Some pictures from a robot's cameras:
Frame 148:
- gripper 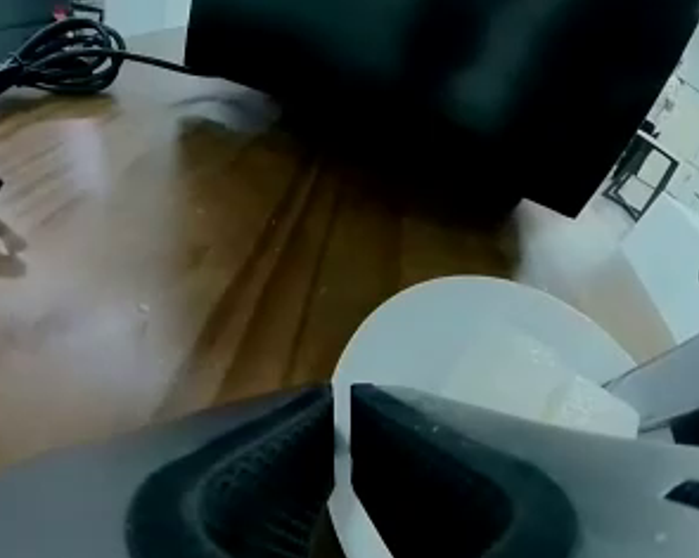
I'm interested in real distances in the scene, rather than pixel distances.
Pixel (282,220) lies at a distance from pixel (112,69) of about 0.215 meters.
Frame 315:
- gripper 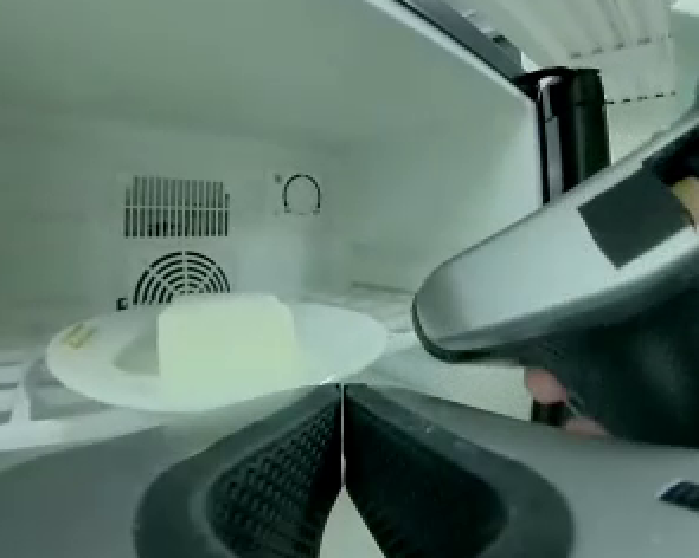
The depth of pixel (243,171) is 0.315 meters.
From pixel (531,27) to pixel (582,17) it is 0.766 meters.
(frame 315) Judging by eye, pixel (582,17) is 2.953 meters from the camera.
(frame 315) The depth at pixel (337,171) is 0.391 meters.
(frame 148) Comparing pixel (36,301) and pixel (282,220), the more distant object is pixel (282,220).
